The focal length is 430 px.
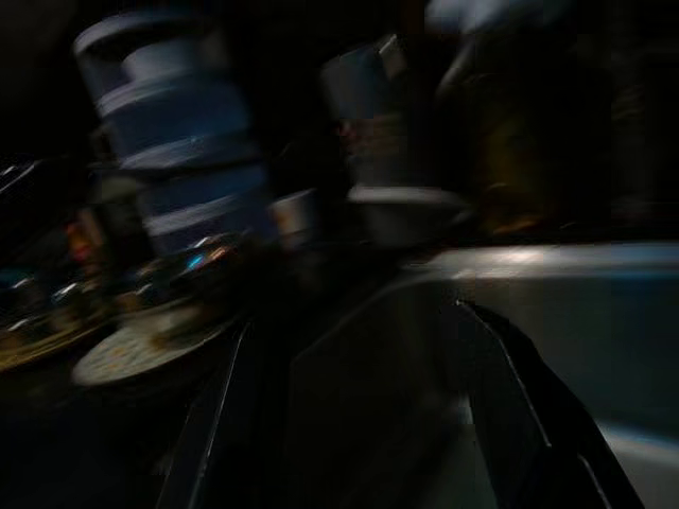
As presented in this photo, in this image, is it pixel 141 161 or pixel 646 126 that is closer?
pixel 646 126

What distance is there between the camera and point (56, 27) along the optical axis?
0.924 m

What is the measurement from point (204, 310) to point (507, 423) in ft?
1.313

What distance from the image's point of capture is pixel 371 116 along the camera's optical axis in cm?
49.9

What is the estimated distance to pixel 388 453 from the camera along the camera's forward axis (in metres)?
0.470

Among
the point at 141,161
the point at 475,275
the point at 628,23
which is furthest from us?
the point at 141,161

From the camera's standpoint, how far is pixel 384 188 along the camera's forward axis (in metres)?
0.520

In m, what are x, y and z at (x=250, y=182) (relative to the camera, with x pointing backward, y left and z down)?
(-0.762, 0.155, -0.108)

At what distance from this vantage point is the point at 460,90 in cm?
45.8

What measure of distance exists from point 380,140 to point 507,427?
18.02 inches

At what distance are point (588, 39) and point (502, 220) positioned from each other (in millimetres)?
192

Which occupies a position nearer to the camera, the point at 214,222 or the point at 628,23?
the point at 628,23

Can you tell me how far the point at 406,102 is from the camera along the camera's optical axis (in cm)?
49.0

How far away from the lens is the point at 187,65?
0.721 m

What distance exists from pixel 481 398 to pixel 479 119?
16.45 inches

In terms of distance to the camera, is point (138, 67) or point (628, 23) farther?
point (138, 67)

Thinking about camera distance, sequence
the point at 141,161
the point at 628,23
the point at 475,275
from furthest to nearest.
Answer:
the point at 141,161
the point at 475,275
the point at 628,23

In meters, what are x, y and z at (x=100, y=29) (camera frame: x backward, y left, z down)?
(-0.666, 0.370, -0.333)

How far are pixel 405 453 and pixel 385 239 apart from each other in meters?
0.258

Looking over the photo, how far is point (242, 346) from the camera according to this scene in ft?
0.276

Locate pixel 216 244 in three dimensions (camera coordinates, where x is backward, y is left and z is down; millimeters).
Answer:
(-516, 146, 1)

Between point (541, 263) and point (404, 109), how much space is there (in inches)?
8.87

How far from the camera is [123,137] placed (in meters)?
0.719
